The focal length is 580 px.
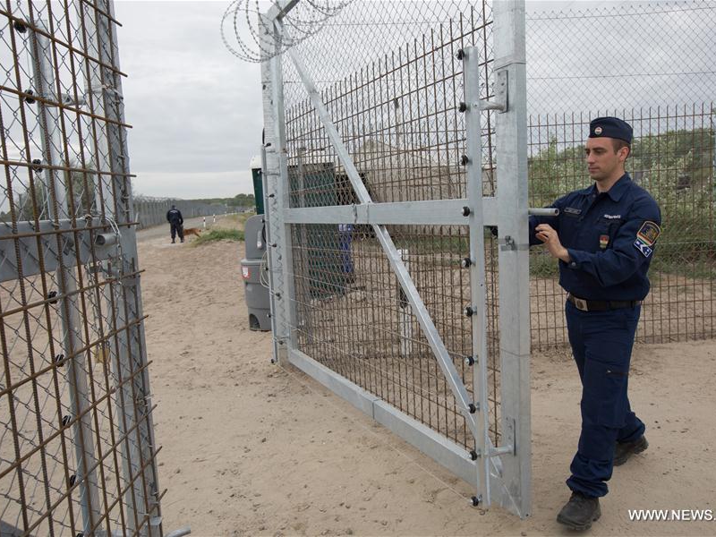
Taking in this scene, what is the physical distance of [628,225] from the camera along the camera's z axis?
2811 mm

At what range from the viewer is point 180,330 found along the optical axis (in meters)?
8.27

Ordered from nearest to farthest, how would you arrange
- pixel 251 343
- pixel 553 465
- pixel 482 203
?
pixel 482 203 < pixel 553 465 < pixel 251 343

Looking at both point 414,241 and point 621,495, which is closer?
point 621,495

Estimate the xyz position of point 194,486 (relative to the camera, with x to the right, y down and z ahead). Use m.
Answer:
(-1.04, 1.38, 3.71)

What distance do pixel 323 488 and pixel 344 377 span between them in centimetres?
154

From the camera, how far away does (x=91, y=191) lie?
2637 mm

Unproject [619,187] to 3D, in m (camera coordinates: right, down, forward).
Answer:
(1.32, -0.41, 2.93)

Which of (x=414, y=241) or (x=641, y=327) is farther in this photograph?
(x=641, y=327)

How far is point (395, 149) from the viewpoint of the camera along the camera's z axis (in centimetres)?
379

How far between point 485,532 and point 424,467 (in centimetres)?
80

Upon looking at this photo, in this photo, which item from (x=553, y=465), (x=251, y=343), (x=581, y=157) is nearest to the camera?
(x=553, y=465)

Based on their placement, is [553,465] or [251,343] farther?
[251,343]

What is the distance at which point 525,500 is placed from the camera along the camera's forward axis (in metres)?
2.95

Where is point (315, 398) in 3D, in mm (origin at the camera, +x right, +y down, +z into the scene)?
(-374, 1146, 5141)

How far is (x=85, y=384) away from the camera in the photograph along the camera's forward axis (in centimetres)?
240

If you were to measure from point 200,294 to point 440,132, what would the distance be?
8.69 m

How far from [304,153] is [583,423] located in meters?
3.40

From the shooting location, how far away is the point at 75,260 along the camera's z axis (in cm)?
227

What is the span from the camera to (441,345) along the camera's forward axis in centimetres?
339

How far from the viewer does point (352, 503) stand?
3.35 meters

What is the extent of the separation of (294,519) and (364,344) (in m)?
1.72

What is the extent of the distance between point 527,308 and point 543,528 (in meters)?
1.12
